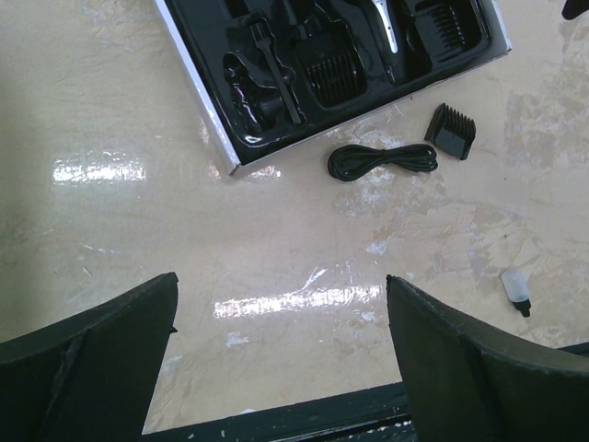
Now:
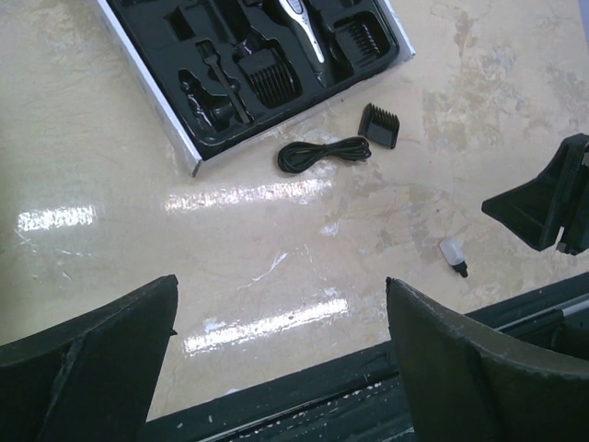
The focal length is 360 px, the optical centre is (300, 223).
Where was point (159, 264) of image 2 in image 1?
[184, 269]
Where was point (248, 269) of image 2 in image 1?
[281, 283]
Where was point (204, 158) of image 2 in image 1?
[243, 163]
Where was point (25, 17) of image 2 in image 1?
out of view
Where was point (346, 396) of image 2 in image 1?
[370, 431]
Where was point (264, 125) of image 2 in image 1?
[316, 127]
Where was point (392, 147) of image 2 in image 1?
[463, 158]
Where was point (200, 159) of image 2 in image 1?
[238, 163]
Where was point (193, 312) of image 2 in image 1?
[216, 324]
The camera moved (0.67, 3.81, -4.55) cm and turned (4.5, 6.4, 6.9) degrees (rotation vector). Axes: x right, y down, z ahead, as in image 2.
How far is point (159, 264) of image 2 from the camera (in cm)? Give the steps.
In image 1: (184, 269)
Lens distortion: small
With the camera's turn undone = (184, 269) rotated by (-4.5, -6.4, -6.9) degrees = (144, 318)
Shift in y = 318 - 264 = 54 px
Pixels from centre = 318 - 223 = 95 px
Depth = (focal length * move down - pixels from centre * move ahead) / shift = (360 * 3.81 - 95 * (-4.55)) / 54 = (1371.6 - (-432.25)) / 54 = 1803.85 / 54 = 33.4 cm
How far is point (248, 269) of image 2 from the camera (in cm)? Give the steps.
In image 1: (281, 283)
Lens distortion: small
With the camera's turn undone = (281, 283) rotated by (-4.5, -6.4, -6.9) degrees = (249, 318)
Shift in y = 318 - 269 = 49 px
Pixels from centre = 318 - 223 = 95 px
Depth = (focal length * move down - pixels from centre * move ahead) / shift = (360 * 3.81 - 95 * (-4.55)) / 49 = (1371.6 - (-432.25)) / 49 = 1803.85 / 49 = 36.8 cm
